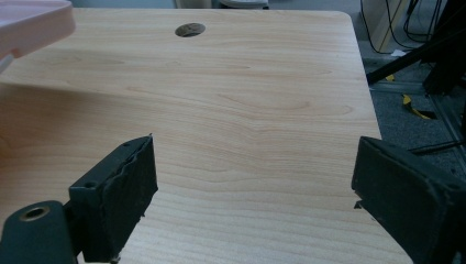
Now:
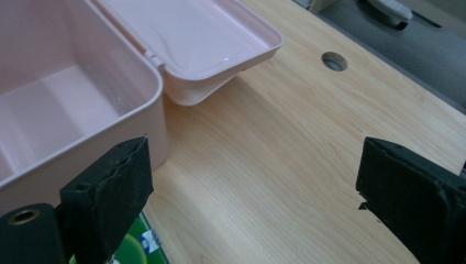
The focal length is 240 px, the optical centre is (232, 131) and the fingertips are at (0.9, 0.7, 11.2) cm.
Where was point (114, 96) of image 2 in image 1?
out of view
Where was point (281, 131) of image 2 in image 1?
[156, 114]
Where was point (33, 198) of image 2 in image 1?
out of view
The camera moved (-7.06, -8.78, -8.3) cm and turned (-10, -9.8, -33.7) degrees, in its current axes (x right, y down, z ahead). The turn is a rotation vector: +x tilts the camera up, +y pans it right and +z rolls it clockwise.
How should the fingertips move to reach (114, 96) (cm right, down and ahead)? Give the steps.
In image 1: out of view, so can't triangulate
Estimated depth ~ 30.8 cm
Right of the camera = (x - centre x) * depth / focal length = (114 - 232) * 30.8 / 240 = -15.1 cm
Down from the camera = (y - centre y) * depth / focal length = (96 - 131) * 30.8 / 240 = -4.5 cm
From the fingertips = (right, down, depth) - fingertips = (-15.1, -4.5, 30.8) - (0.9, 0.7, 11.2) = (-16.0, -5.2, 19.6) cm
Between the fingers? no
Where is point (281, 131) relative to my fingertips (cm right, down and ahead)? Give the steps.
In image 1: (156, 114)
Lens distortion: small
With the camera's turn undone = (156, 114) rotated by (10, 9.8, 33.7) degrees = (229, 46)
Shift in y = 46 - 131 = -85 px
Pixels from centre = 46 - 131 = -85 px
Depth = (focal length * move down - pixels from centre * move ahead) / shift = (240 * (-8.78) - (-85) * (-8.3)) / (-85) = (-2107.2 - 705.5) / (-85) = -2812.7 / (-85) = 33.1 cm
Right of the camera = (x - centre x) * depth / focal length = (281 - 232) * 33.1 / 240 = 6.8 cm
Down from the camera = (y - centre y) * depth / focal length = (131 - 131) * 33.1 / 240 = 0.0 cm
From the fingertips = (right, down, depth) - fingertips = (6.8, 0.0, 33.1) - (0.9, 0.7, 11.2) = (5.9, -0.7, 21.9) cm
Between the fingers? no
